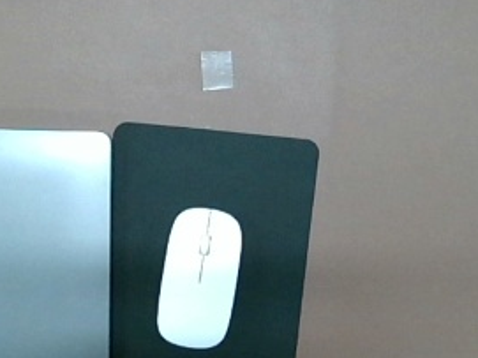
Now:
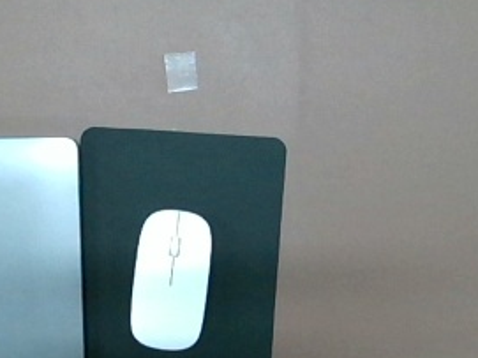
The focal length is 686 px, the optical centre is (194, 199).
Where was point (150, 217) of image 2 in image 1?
[181, 215]
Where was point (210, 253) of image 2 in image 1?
[240, 252]
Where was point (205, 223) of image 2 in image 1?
[236, 222]
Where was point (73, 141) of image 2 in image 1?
[106, 136]
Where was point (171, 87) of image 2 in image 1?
[207, 85]
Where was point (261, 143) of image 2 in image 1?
[295, 145]
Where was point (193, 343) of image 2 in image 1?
[218, 341]
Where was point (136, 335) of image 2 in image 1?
[162, 333]
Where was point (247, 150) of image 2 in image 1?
[281, 151]
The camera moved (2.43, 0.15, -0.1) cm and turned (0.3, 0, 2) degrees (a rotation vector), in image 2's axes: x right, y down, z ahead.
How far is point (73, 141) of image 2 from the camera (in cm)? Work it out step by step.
Match in image 1: (106, 136)
Lens distortion: small
Corrected for the turn = (106, 136) rotated by (-0.3, 0, -2) degrees = (104, 143)
Parallax in x = 104 − 73 = 31 px
Pixels from centre = 104 − 194 = -90 px
Depth = (focal length × move right − pixels from centre × move ahead) / parallax = (686 × 2.43 − (-90) × (-0.1)) / 31 = (1666.98 − 9) / 31 = 1657.98 / 31 = 53.5 cm
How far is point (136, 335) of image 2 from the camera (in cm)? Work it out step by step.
Match in image 1: (162, 333)
Lens distortion: small
Corrected for the turn = (162, 333) rotated by (-0.3, 0, -2) degrees = (167, 338)
Parallax in x = 167 − 136 = 31 px
Pixels from centre = 167 − 194 = -27 px
Depth = (focal length × move right − pixels from centre × move ahead) / parallax = (686 × 2.43 − (-27) × (-0.1)) / 31 = (1666.98 − 2.7) / 31 = 1664.28 / 31 = 53.7 cm
